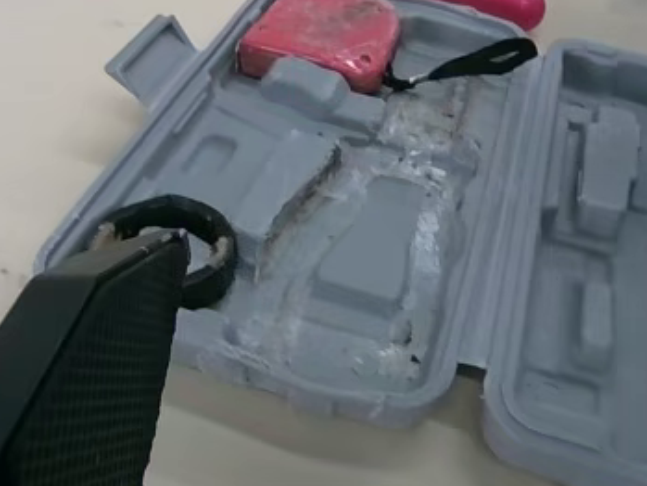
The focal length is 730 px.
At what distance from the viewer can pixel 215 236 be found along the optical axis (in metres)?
0.221

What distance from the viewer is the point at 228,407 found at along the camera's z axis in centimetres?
19.7

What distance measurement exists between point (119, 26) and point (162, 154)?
0.385ft

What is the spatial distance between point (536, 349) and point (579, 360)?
0.012 metres

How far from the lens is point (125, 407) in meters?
0.082

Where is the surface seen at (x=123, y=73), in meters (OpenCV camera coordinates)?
(-0.067, -0.058, 0.248)

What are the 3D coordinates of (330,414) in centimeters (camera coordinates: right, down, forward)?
(0.2, 4.4, 19.1)

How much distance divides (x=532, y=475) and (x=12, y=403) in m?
0.158

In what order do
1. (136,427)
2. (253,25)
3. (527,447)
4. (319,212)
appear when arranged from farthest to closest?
(253,25), (319,212), (527,447), (136,427)

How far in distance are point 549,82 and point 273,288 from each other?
14.4 cm

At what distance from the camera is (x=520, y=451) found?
17.8 centimetres

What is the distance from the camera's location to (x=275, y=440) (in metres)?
0.191

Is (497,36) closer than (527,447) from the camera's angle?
No

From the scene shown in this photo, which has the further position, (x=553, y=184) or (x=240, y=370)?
(x=553, y=184)

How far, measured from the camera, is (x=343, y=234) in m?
0.232

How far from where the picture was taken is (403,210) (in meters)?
0.242

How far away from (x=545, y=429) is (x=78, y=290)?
5.41 inches

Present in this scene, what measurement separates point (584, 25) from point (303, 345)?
25.6 centimetres

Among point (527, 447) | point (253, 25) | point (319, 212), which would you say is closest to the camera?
point (527, 447)

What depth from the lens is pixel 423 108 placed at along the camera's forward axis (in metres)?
0.282

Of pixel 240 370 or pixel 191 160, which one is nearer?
pixel 240 370

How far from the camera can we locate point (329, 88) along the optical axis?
0.269 meters

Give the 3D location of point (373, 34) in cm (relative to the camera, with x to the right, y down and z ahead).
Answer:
(2.0, -8.5, 29.0)
